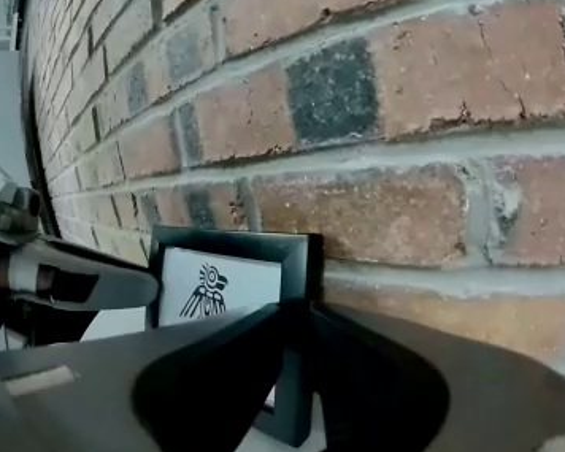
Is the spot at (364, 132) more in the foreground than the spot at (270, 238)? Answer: Yep
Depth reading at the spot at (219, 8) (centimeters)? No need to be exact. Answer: The camera is 11cm from the spot at (219, 8).
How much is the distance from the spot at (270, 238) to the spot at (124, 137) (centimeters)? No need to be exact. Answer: approx 20cm
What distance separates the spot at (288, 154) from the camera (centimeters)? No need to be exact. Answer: It's about 12cm away.
